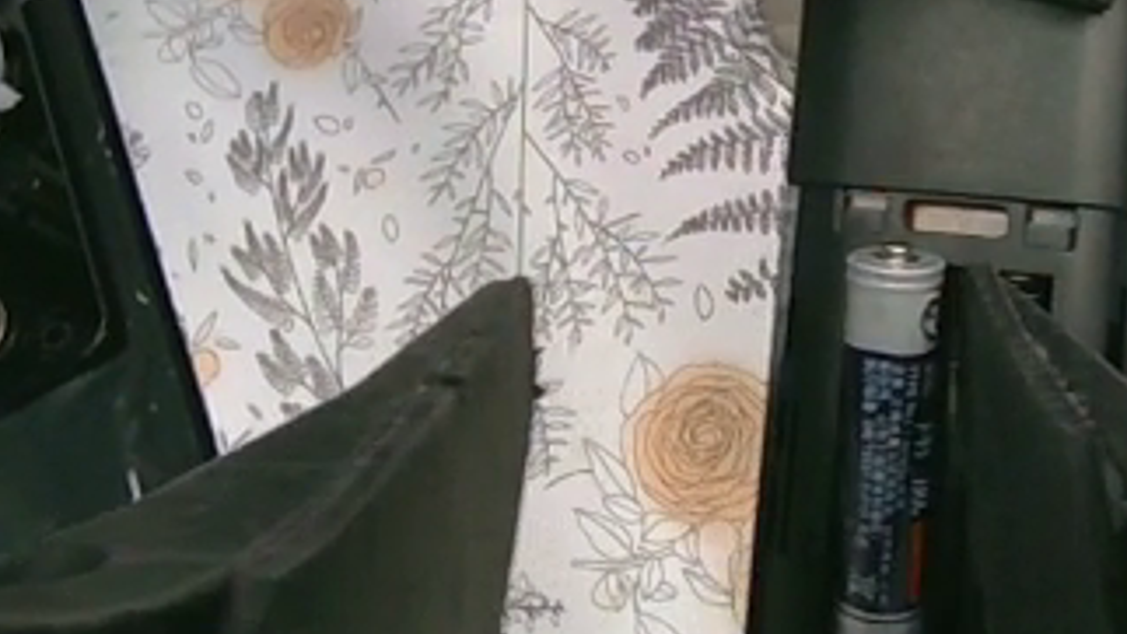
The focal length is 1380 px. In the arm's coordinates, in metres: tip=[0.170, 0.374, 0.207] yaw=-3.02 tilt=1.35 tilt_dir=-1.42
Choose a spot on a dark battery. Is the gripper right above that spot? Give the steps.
Dark battery: at (894, 285)
Where the gripper would land: (749, 315)
Gap right in the image ≈ 0.015 m
Gap up in the image ≈ 0.000 m
Image right, in the arm's axes = (cos(yaw), sin(yaw)) = (cos(-3.02), sin(-3.02)) = (-0.993, -0.121)
Image up, in the arm's axes = (-sin(yaw), cos(yaw)) = (0.121, -0.993)
Move = gap right · image right + gap up · image up = 0.015 · (-0.993, -0.121) + 0.000 · (0.121, -0.993) = (-0.015, -0.002) m
New position = tip + move = (0.170, 0.374) + (-0.015, -0.002) = (0.155, 0.372) m
Length of the move = √((-0.015)² + (-0.002)²) = 0.015 m
Lined up (within 0.02 m)? 0.015 < 0.02, so yes
